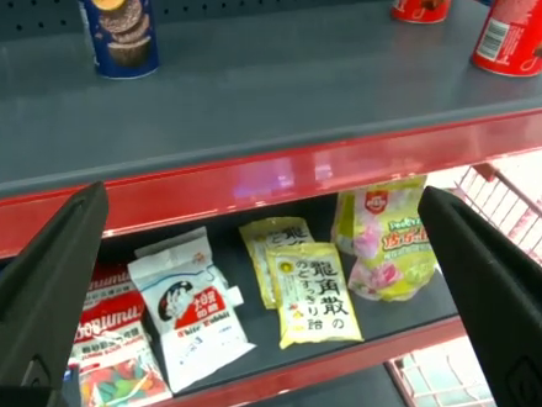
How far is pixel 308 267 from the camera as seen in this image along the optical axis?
0.710m

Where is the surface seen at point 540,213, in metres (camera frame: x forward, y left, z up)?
(0.596, -0.374, -0.015)

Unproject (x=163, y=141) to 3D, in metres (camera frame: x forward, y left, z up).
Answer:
(0.307, 0.083, 0.048)

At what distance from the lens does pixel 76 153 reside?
0.957 ft

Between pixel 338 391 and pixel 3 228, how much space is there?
914mm

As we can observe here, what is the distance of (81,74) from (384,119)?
29.3 cm

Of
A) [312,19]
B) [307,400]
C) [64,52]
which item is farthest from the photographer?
[307,400]

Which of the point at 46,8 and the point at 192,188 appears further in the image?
the point at 46,8

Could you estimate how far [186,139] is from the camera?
308mm

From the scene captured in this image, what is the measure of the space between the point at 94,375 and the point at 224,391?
190mm

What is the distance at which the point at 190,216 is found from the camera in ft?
0.974

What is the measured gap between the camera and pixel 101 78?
0.387 metres

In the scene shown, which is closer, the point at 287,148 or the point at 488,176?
the point at 287,148

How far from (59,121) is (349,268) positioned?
21.62 inches

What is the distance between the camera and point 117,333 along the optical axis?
57.6 cm

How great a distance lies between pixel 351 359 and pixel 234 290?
0.709 feet

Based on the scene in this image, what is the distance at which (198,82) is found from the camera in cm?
38.5

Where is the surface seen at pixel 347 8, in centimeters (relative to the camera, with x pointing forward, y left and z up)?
(56.7, -10.3, 26.5)

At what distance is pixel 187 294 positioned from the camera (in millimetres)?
627

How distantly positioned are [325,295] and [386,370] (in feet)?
1.595

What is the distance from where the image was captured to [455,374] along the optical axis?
1089 millimetres

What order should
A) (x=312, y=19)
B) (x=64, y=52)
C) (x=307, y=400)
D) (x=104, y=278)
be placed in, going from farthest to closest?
(x=307, y=400)
(x=104, y=278)
(x=312, y=19)
(x=64, y=52)

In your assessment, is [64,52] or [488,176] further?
[488,176]
